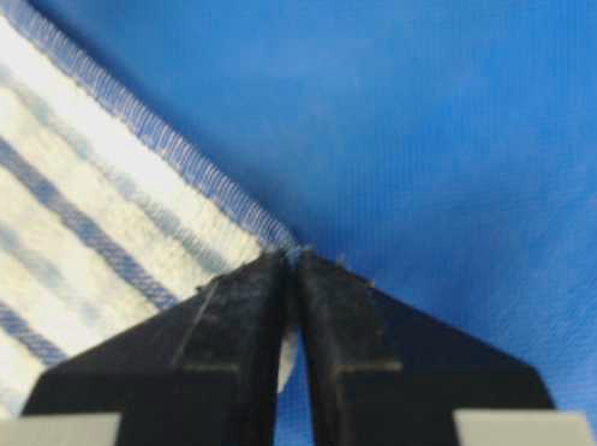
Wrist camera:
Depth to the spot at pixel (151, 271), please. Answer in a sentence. The distance from the camera to the spot at pixel (151, 271) is 17.7 centimetres.
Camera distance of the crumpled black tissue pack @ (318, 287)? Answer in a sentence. I can't see the crumpled black tissue pack here.
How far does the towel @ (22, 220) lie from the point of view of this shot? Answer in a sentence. Measured from the camera, the towel @ (22, 220) is 17.8 centimetres away.
